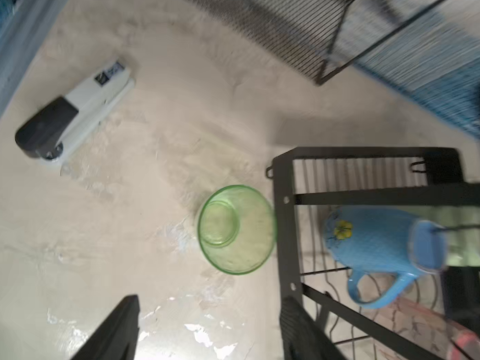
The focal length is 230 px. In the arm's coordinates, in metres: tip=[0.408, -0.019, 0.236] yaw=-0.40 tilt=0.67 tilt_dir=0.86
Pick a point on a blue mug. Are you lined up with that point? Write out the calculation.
Blue mug: at (378, 239)
Spot straight below the gripper: (171, 247)
Error right in the picture ≈ 0.217 m
Error up in the picture ≈ 0.013 m
Picture right, in the arm's axes = (cos(yaw), sin(yaw)) = (cos(-0.40), sin(-0.40)) = (0.921, -0.389)
Picture up, in the arm's axes = (-sin(yaw), cos(yaw)) = (0.389, 0.921)
Move = error right × picture right + error up × picture up = 0.217 × (0.921, -0.389) + 0.013 × (0.389, 0.921) = (0.205, -0.072) m
New position = tip + move = (0.408, -0.019) + (0.205, -0.072) = (0.613, -0.091) m
Length of the move = √(0.205² + (-0.072)²) = 0.217 m
Lined up (within 0.02 m)? 0.217 ≥ 0.02, so no
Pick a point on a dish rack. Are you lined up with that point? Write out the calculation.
Dish rack: at (328, 168)
Spot straight below the gripper: (171, 247)
Error right in the picture ≈ 0.245 m
Error up in the picture ≈ 0.110 m
Picture right, in the arm's axes = (cos(yaw), sin(yaw)) = (cos(-0.40), sin(-0.40)) = (0.921, -0.389)
Picture up, in the arm's axes = (-sin(yaw), cos(yaw)) = (0.389, 0.921)
Move = error right × picture right + error up × picture up = 0.245 × (0.921, -0.389) + 0.110 × (0.389, 0.921) = (0.268, 0.006) m
New position = tip + move = (0.408, -0.019) + (0.268, 0.006) = (0.676, -0.013) m
Length of the move = √(0.268² + 0.006²) = 0.268 m
Lined up (within 0.02 m)? 0.268 ≥ 0.02, so no
